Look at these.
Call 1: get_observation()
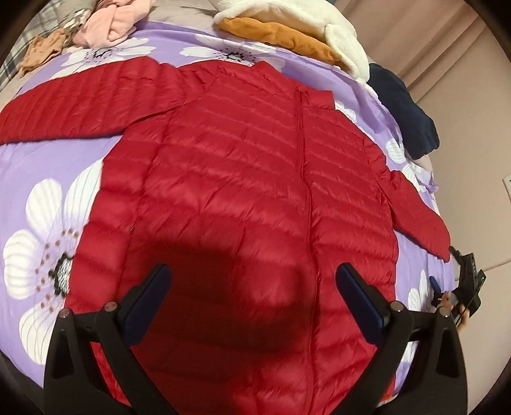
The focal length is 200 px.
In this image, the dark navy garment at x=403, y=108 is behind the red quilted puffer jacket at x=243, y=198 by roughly 22.4 cm.
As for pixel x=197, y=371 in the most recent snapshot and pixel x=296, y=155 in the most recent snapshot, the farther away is pixel x=296, y=155 in the most recent snapshot.
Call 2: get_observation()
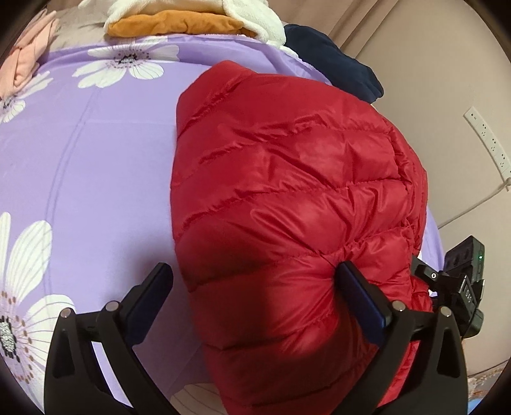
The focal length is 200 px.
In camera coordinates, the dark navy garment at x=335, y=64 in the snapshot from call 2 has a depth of 37.7 cm.
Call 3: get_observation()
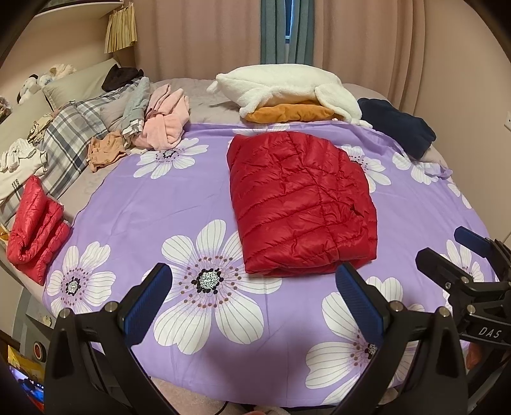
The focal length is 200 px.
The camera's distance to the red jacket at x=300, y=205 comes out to 27.4 cm.
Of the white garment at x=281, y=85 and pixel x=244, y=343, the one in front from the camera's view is pixel x=244, y=343.
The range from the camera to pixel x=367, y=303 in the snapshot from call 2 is 6.8 cm.
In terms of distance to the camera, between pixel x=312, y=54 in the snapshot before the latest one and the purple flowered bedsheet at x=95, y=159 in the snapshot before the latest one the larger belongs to pixel x=312, y=54 in the snapshot before the latest one.
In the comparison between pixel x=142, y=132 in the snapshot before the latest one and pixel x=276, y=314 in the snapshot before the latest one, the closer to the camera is pixel x=276, y=314 in the snapshot before the latest one.
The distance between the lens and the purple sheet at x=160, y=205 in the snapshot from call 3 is 41.5 cm.
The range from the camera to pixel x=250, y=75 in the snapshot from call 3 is 52.3 cm.
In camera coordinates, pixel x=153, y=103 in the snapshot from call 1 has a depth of 18.8 cm.
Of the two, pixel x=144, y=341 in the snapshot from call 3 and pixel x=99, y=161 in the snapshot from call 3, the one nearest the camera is pixel x=144, y=341 in the snapshot from call 3.
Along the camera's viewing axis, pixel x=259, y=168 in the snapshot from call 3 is 32.3 cm out.
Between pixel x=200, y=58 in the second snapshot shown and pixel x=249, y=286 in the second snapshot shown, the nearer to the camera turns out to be pixel x=249, y=286 in the second snapshot shown.
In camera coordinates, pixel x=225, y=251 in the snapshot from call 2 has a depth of 8.7 cm.
